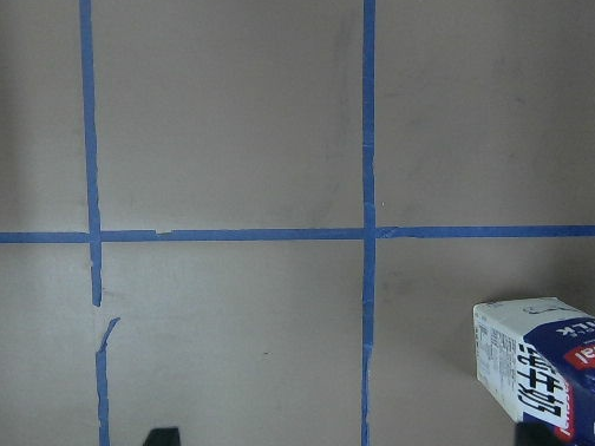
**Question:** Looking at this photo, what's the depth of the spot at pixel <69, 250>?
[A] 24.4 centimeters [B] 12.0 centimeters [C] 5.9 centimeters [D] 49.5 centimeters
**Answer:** [D] 49.5 centimeters

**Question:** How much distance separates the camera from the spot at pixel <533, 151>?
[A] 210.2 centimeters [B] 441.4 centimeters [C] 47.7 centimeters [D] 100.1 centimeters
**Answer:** [C] 47.7 centimeters

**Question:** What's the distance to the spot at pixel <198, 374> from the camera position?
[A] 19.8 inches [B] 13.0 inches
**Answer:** [A] 19.8 inches

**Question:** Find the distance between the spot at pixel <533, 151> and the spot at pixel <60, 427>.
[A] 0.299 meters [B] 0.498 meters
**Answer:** [B] 0.498 meters

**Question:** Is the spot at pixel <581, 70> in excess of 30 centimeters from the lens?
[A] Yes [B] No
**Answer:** [A] Yes

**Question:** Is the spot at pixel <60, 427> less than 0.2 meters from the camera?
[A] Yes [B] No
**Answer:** [B] No

